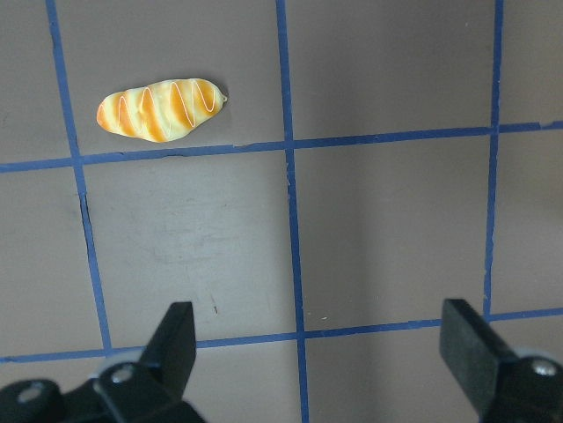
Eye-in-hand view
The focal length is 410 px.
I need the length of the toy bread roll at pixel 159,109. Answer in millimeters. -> ~136 millimeters.
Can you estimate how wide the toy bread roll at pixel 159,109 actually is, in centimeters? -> ~6.0 centimeters.
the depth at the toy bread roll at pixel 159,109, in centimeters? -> ~42.1 centimeters.
